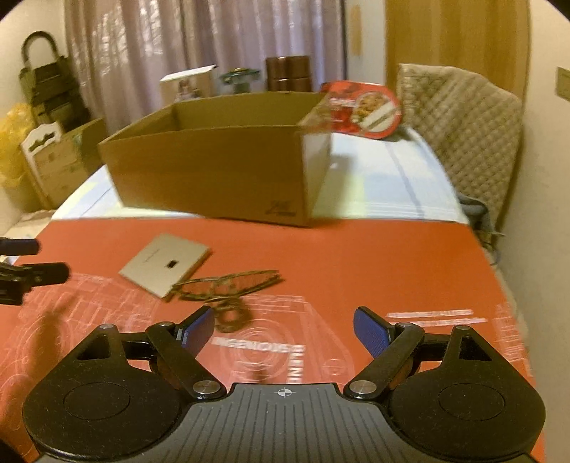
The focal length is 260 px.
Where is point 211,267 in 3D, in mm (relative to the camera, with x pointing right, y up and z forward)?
(-81, -23, 291)

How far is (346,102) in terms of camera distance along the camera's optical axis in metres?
0.535

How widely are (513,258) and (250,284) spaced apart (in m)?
0.879

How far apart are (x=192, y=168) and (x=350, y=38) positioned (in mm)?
1229

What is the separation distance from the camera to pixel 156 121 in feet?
1.438

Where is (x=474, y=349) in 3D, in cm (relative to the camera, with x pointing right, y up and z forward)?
(6.3, -3.4, 6.7)

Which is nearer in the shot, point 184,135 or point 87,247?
point 184,135

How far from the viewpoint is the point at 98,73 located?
1201 millimetres

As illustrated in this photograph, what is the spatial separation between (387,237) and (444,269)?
0.080 m

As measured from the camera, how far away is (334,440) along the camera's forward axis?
0.041 metres

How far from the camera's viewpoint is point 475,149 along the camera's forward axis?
569 millimetres

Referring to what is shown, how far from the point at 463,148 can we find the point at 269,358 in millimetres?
727

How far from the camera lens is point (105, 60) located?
113.9 centimetres

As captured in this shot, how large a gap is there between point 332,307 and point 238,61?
151.5 cm

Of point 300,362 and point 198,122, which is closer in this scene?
point 300,362

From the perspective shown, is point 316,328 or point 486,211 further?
point 486,211

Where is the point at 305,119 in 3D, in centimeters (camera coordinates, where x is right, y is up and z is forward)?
(2.3, 13.5, 26.3)

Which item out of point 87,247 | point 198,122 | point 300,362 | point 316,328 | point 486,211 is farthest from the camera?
point 486,211

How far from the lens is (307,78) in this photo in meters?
0.519

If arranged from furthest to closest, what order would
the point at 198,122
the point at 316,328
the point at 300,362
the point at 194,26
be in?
1. the point at 194,26
2. the point at 198,122
3. the point at 316,328
4. the point at 300,362

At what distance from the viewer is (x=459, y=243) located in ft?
0.938

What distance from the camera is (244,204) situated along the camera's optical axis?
1.083ft

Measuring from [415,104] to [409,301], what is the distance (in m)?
0.548
